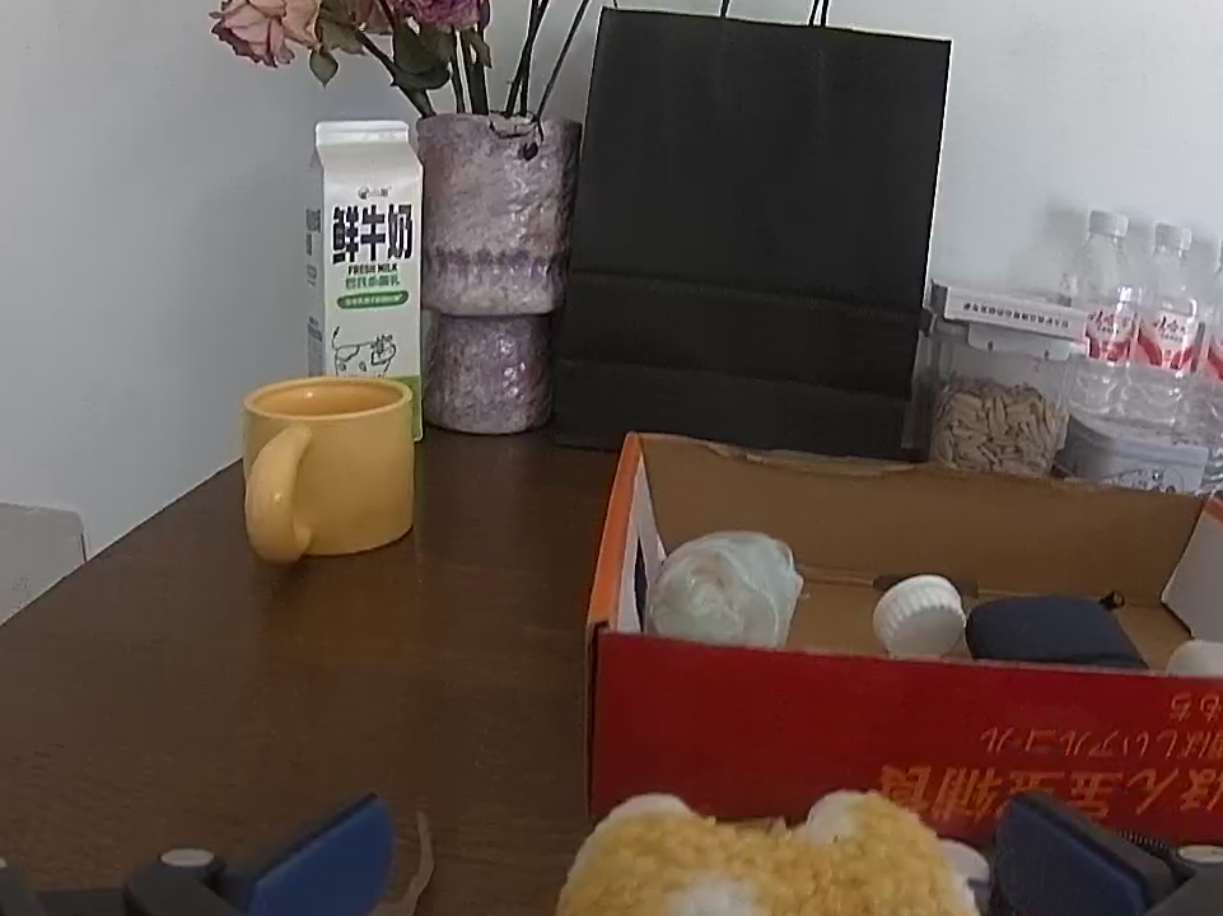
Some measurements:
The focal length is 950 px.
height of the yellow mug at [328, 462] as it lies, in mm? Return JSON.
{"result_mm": 75}
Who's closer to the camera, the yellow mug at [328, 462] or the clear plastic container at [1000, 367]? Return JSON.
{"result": "yellow mug"}
